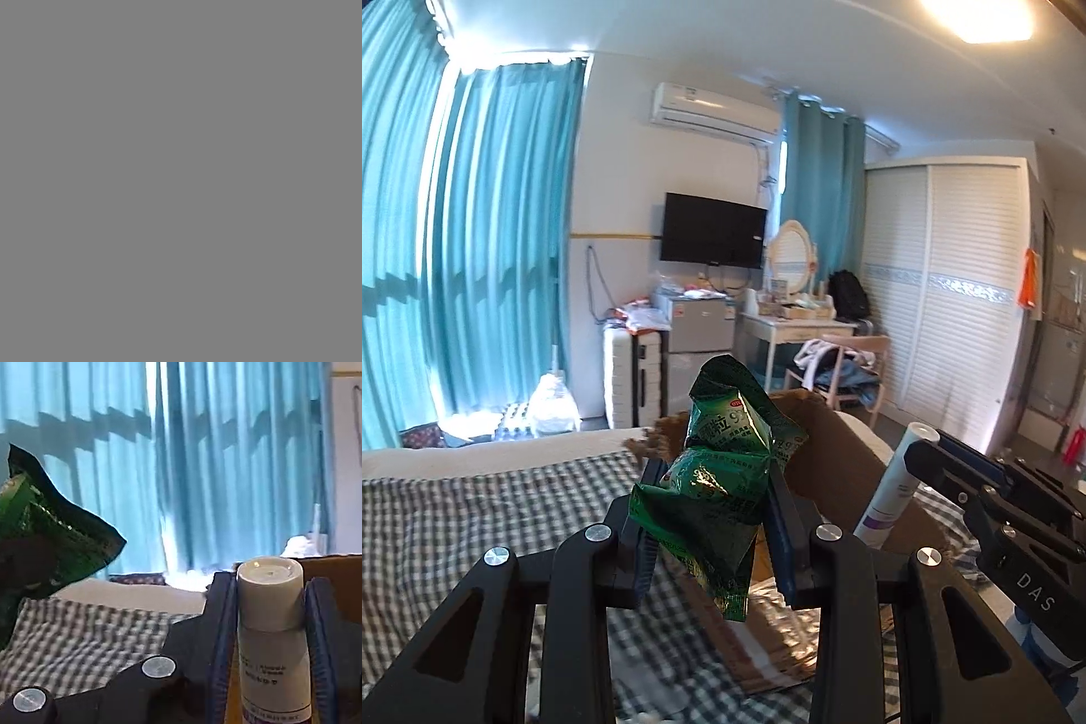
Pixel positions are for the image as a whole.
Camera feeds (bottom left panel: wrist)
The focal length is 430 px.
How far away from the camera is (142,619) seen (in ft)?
1.985

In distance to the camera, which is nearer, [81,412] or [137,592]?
[137,592]

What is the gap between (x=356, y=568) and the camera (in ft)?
1.087

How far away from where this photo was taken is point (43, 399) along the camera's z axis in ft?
4.743

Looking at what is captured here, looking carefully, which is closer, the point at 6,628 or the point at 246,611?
the point at 246,611

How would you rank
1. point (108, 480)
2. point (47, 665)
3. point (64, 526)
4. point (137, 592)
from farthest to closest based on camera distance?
point (108, 480) → point (137, 592) → point (47, 665) → point (64, 526)

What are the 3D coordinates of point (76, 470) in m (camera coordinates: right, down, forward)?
(-0.422, -0.277, 1.667)

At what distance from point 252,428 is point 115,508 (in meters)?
0.845

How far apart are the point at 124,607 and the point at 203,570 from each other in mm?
1955

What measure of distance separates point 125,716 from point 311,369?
7.306 feet

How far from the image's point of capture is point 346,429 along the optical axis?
1.959m

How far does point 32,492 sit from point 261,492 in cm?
220.6

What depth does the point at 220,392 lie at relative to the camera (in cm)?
223.3

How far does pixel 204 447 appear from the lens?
2.365 meters

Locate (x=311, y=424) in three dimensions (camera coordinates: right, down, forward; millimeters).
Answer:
(672, -611, 2082)

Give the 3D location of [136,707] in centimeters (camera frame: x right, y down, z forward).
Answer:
(-1.0, 3.4, 8.3)

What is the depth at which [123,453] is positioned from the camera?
2101mm

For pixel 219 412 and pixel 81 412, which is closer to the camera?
pixel 81 412

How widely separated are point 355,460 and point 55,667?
1.875 metres

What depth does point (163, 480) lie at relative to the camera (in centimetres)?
242.2

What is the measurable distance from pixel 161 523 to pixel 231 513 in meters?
0.414

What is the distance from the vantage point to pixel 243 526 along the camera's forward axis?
241.2cm

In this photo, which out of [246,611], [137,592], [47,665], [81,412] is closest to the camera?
[246,611]
